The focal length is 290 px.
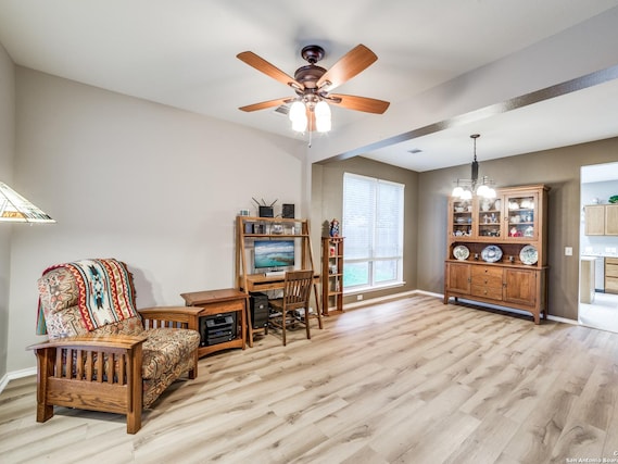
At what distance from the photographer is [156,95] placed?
3046 mm

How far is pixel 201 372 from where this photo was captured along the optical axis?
8.95ft

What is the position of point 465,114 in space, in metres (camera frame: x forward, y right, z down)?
(2.48, 1.37, -1.02)

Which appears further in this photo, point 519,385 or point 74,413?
point 519,385

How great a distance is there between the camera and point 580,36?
1865mm

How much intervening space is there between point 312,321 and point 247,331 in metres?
1.18

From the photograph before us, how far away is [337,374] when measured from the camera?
2.71 metres

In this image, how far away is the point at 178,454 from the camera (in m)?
1.73

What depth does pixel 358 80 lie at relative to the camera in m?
2.65

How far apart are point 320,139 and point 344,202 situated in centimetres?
132

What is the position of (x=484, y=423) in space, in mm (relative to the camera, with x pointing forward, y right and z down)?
(2045, 1268, 1377)

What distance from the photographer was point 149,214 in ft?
10.5

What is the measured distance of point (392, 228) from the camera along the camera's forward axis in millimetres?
5986

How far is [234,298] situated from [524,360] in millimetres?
3224

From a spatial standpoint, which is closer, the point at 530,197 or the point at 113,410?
the point at 113,410

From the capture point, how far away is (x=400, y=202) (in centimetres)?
609

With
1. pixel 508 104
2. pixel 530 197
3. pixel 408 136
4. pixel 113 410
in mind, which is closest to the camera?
pixel 113 410

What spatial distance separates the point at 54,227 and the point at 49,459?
76.1 inches

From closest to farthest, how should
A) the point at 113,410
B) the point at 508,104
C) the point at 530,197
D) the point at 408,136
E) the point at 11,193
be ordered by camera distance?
the point at 11,193 < the point at 113,410 < the point at 508,104 < the point at 408,136 < the point at 530,197

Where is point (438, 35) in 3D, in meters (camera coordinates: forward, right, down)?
(2.04, 0.93, -1.41)

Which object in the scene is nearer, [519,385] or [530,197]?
[519,385]

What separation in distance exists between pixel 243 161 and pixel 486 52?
2.86 metres

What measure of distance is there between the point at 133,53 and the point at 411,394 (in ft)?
12.0
